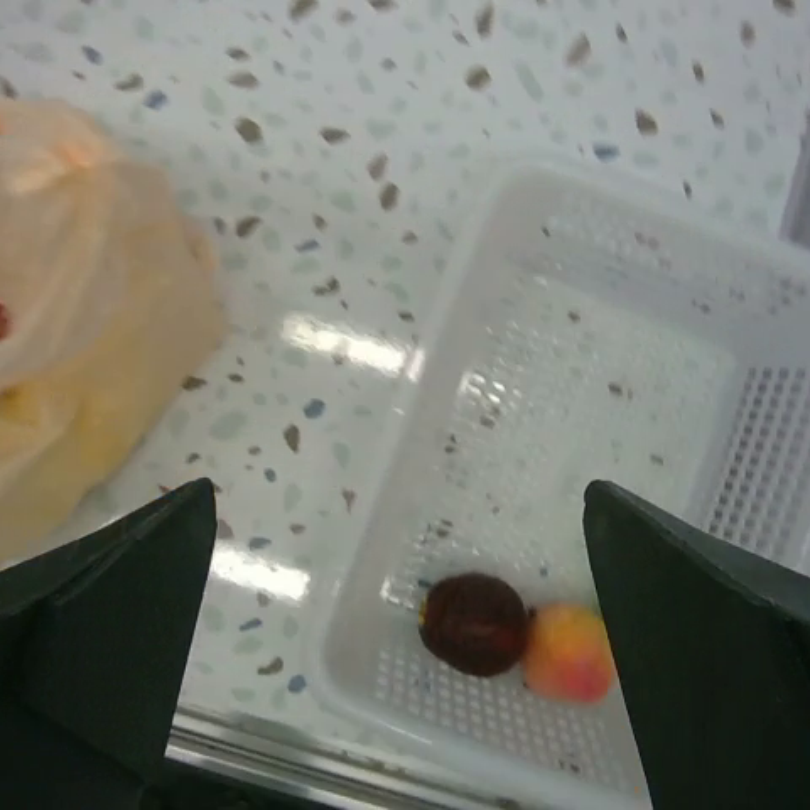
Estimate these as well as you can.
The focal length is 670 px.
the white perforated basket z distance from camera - 40 centimeters
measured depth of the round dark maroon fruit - 41 centimeters
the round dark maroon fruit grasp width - 7 centimeters
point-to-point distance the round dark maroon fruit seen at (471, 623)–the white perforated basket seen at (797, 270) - 29 centimeters
